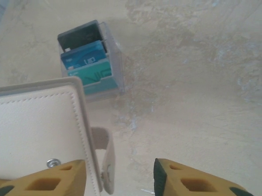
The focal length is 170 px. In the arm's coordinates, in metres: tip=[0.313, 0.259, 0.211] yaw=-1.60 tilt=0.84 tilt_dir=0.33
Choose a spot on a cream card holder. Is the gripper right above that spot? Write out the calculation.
Cream card holder: pixel (28, 128)
Where the gripper would land: (168, 162)
Error right in the picture ≈ -0.053 m
Error up in the picture ≈ 0.022 m
Picture right, in the arm's axes = (cos(yaw), sin(yaw)) = (cos(-1.60), sin(-1.60)) = (-0.029, -1.000)
Picture up, in the arm's axes = (-sin(yaw), cos(yaw)) = (1.000, -0.029)
Move = error right · picture right + error up · picture up = -0.053 · (-0.029, -1.000) + 0.022 · (1.000, -0.029) = (0.024, 0.052) m
New position = tip + move = (0.313, 0.259) + (0.024, 0.052) = (0.337, 0.311) m
Length of the move = √(0.024² + 0.052²) = 0.057 m
Lined up (within 0.02 m)? 0.057 ≥ 0.02, so no
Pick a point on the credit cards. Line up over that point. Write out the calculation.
Credit cards: pixel (87, 59)
Where the gripper would land: (168, 162)
Error right in the picture ≈ -0.122 m
Error up in the picture ≈ 0.179 m
Picture right, in the arm's axes = (cos(yaw), sin(yaw)) = (cos(-1.60), sin(-1.60)) = (-0.029, -1.000)
Picture up, in the arm's axes = (-sin(yaw), cos(yaw)) = (1.000, -0.029)
Move = error right · picture right + error up · picture up = -0.122 · (-0.029, -1.000) + 0.179 · (1.000, -0.029) = (0.183, 0.117) m
New position = tip + move = (0.313, 0.259) + (0.183, 0.117) = (0.496, 0.376) m
Length of the move = √(0.183² + 0.117²) = 0.217 m
Already lined up (within 0.02 m)? 0.217 ≥ 0.02, so no
